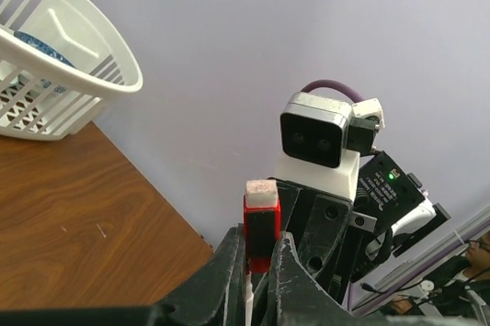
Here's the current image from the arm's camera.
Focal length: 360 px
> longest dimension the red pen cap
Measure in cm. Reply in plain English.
Tip to tip, the red pen cap measures about 3.8 cm.
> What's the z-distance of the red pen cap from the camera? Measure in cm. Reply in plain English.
The distance from the camera to the red pen cap is 13.5 cm.
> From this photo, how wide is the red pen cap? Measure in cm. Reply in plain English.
To grasp the red pen cap, the gripper must open about 1.4 cm.
